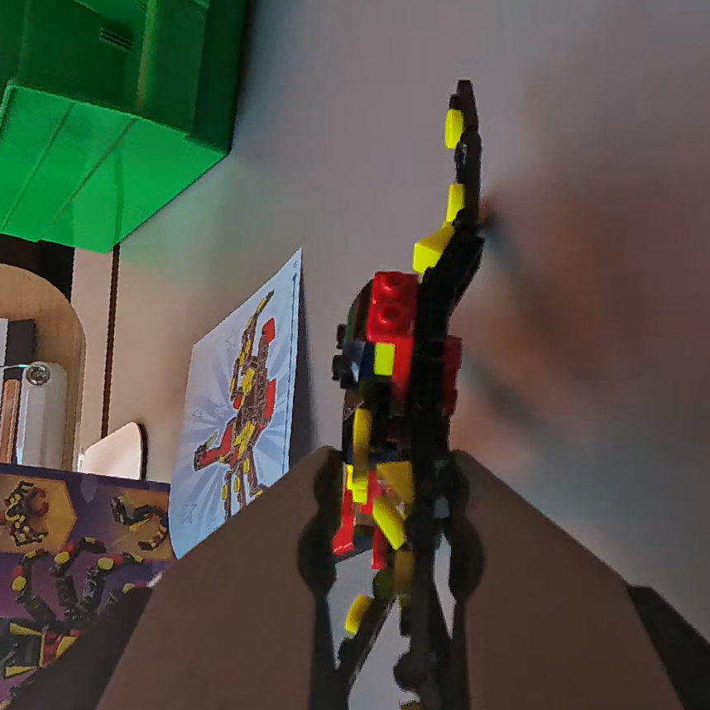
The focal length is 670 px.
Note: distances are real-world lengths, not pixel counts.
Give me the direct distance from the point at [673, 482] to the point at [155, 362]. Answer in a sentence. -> My estimate is 37.4cm.
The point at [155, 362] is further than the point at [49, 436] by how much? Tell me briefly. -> Estimated 9.5cm.
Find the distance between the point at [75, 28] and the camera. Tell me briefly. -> Looks like 62.8cm.
